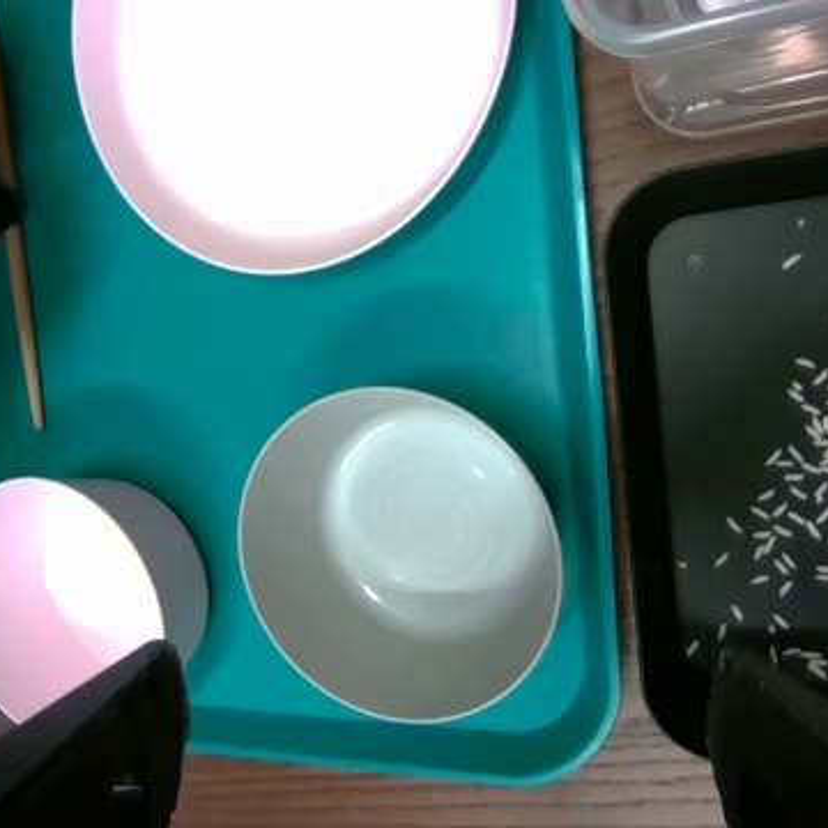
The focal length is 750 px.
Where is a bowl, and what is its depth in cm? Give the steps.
Location: (401, 555)
Edge pixels: (401, 389), (401, 721)
Apparent size = 721 - 389 = 332 px
Physical size ≈ 12.3 cm
Distance = focal length · physical size / apparent size = 750 · 12.3 / 332 = 27.8 cm
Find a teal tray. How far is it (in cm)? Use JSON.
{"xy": [192, 348], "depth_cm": 33.2}
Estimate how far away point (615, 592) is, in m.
0.272
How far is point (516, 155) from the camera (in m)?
0.273
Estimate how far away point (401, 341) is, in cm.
29.7
